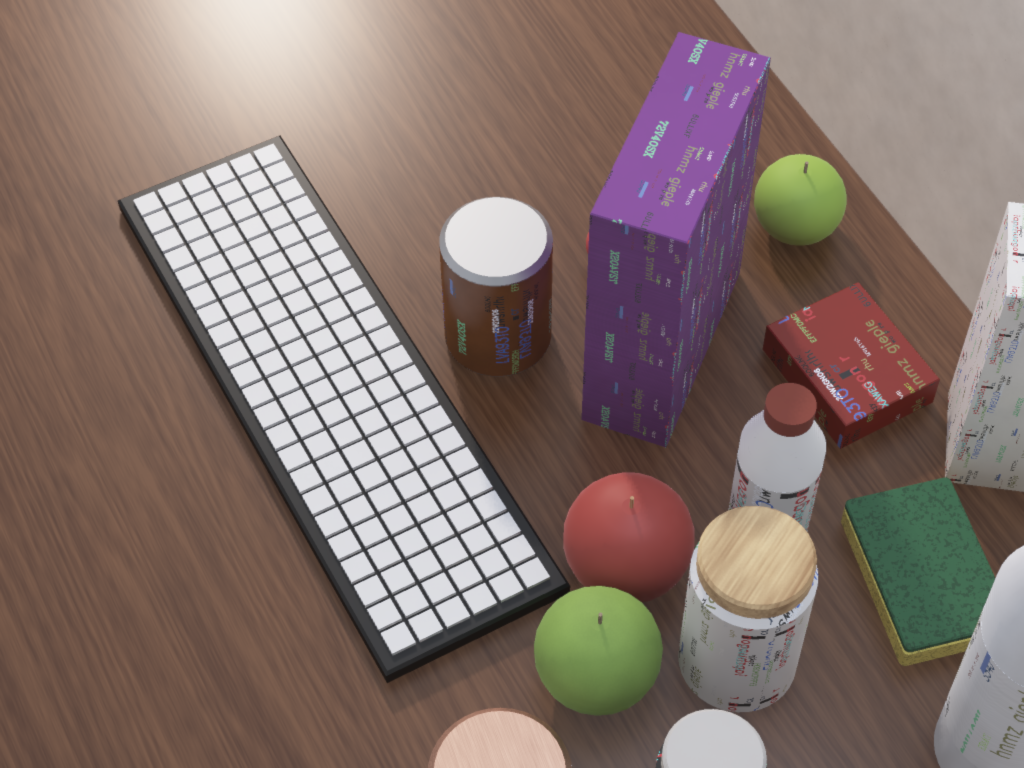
Question: So how far is the bottle at (781, 455) from the spot at (357, 119) in m?
Answer: 0.48 m.

Question: Estimate the distance from the camera to the spot at (854, 160). Report lengths in m.
Answer: 2.12 m.

Question: What's the depth to the sponge at (920, 567) in m?
Answer: 1.22 m.

